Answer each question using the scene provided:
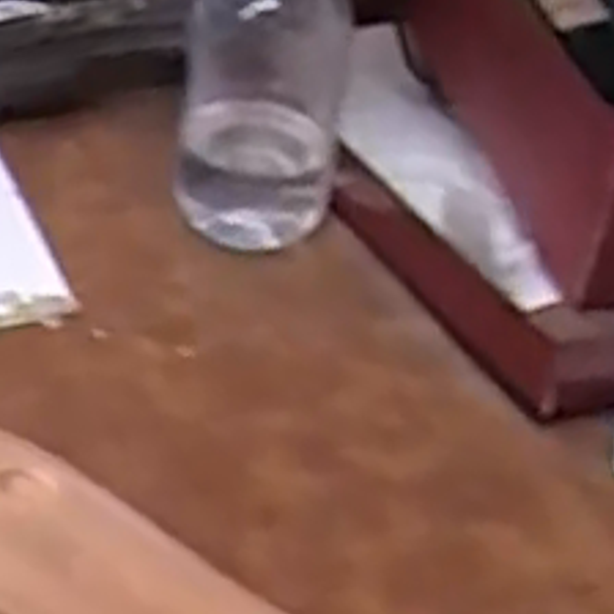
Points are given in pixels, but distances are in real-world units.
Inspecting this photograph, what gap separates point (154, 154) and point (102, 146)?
3.3 centimetres

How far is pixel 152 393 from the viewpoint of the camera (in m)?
0.61

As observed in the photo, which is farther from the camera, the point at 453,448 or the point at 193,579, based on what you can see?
the point at 453,448

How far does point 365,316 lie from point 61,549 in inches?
8.93

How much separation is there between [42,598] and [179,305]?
207mm

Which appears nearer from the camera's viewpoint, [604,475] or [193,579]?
[193,579]

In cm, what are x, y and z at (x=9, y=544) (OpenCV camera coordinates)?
(-9.2, 7.4, 47.3)

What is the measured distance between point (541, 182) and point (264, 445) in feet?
0.70

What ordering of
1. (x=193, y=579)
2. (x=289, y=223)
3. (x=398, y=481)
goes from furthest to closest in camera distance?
(x=289, y=223), (x=398, y=481), (x=193, y=579)

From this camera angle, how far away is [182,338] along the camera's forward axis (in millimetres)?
641

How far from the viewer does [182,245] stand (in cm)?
72.1

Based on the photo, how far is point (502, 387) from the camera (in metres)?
0.63

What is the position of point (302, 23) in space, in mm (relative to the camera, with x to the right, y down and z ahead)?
(-2, -125, 683)

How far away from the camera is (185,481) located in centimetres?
56.4

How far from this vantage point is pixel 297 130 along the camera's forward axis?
0.72 meters

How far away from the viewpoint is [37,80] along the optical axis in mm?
764

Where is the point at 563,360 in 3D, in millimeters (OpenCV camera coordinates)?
(101, 21, 622)

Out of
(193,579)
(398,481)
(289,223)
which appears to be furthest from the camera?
(289,223)

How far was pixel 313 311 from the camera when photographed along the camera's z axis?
2.200 ft

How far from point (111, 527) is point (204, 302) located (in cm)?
18.5

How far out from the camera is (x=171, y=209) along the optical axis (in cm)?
72.6

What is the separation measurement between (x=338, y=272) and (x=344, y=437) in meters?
0.11
